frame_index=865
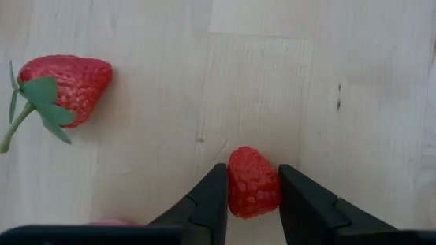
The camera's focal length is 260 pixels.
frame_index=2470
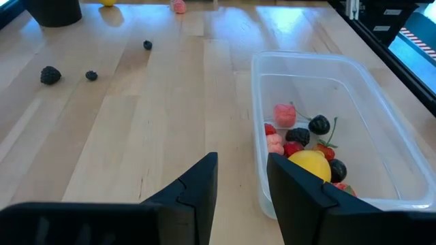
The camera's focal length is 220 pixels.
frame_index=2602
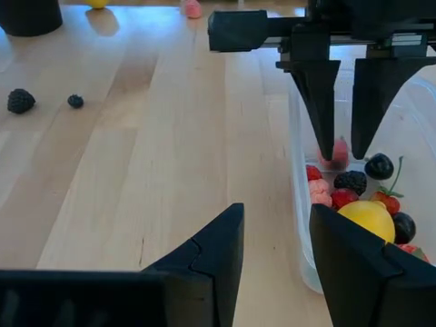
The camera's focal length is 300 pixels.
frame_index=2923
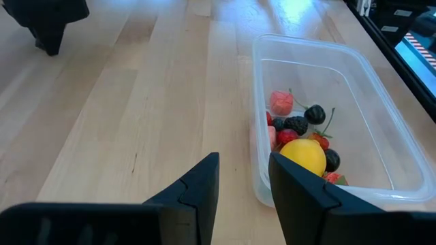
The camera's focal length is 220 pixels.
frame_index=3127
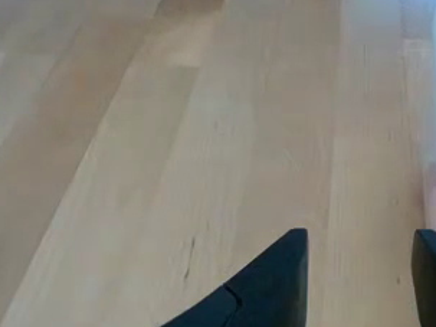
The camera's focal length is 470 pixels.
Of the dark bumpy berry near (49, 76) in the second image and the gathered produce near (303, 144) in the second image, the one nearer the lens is the gathered produce.
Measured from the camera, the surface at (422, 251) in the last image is 8.8 cm away.
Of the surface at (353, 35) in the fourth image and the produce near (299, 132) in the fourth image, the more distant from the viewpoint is the surface at (353, 35) in the fourth image.
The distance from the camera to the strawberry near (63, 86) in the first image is 10.3 cm.
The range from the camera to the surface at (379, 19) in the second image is 59.6 cm.
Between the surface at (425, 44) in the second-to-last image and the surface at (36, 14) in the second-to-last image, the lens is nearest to the surface at (36, 14) in the second-to-last image.
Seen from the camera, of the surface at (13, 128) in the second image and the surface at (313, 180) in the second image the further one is the surface at (13, 128) in the second image.
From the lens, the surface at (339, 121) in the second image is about 29.6 cm away.
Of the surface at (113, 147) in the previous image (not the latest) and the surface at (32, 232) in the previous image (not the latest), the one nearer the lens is the surface at (32, 232) in the previous image (not the latest).
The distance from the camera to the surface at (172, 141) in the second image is 27.5 cm.
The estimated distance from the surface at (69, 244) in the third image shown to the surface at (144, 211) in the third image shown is 6.2 cm.
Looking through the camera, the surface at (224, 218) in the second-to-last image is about 20.8 cm away.
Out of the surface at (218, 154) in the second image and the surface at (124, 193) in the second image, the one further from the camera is the surface at (218, 154) in the second image.
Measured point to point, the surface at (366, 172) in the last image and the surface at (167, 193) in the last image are 11.6 cm apart.
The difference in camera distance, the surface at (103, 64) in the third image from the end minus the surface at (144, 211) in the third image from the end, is 15.9 cm.
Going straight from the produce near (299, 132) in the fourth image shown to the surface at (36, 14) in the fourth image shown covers 34.2 cm.
